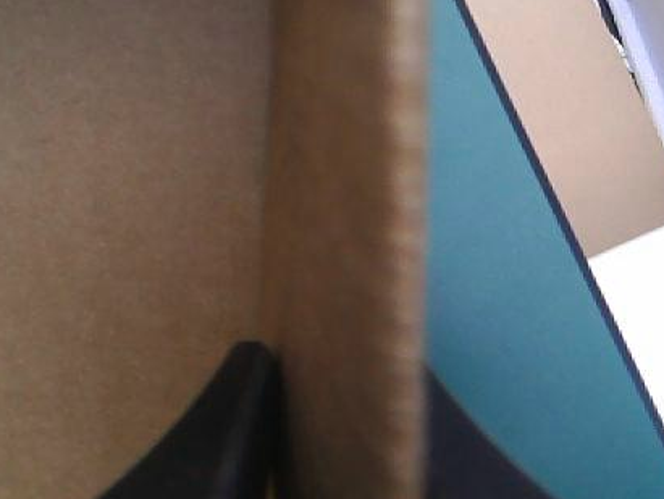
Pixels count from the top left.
Work out how far the spot at pixel (218, 107) is from the camera's viewpoint. I need it in inches. Answer in JSON.
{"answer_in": 5.8}

how far past the spot at pixel (498, 454) is the spot at pixel (39, 159), depth-wise
I need it in inches. Answer in JSON.
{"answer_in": 2.1}

Taking depth into account, what's the distance between the spot at pixel (39, 159) and the spot at pixel (498, 454)? I need it in inches. Answer in JSON.
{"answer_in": 3.9}

depth of the spot at pixel (33, 112)
I need it in inches. Answer in JSON.
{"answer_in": 5.7}

In this picture, how far from the camera is the spot at pixel (8, 359)? I need it in inches. Answer in JSON.
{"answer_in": 5.8}

